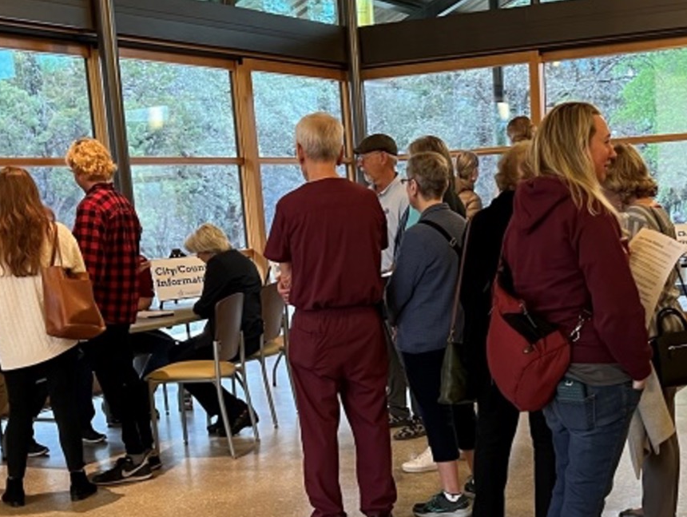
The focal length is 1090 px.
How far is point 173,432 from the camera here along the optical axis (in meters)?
6.66

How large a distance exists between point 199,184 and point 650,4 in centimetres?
420

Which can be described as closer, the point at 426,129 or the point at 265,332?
the point at 265,332

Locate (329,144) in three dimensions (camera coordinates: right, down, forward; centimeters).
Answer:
(-4, -41, 405)

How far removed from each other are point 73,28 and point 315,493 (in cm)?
506

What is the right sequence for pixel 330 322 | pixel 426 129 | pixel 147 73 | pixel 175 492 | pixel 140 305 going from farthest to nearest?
1. pixel 426 129
2. pixel 147 73
3. pixel 140 305
4. pixel 175 492
5. pixel 330 322

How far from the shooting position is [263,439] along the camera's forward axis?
6.17 m

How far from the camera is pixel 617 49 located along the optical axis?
9.91m

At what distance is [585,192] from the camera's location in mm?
2741

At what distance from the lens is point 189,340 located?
21.7ft

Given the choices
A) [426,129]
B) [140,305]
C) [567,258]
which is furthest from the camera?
[426,129]

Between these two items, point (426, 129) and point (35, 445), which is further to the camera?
point (426, 129)

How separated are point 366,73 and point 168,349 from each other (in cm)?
511

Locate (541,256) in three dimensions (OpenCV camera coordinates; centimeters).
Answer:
(51, 0, 278)

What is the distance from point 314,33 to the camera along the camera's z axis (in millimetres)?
10552

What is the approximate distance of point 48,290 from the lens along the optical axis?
481 centimetres

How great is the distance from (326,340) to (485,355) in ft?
2.08

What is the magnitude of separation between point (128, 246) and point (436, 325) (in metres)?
1.98

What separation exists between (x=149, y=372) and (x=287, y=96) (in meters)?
4.87

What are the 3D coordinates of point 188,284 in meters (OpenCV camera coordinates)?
(-0.93, 0.17, 6.76)

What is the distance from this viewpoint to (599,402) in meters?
2.75

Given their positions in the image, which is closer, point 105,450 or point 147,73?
point 105,450

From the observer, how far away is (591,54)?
395 inches
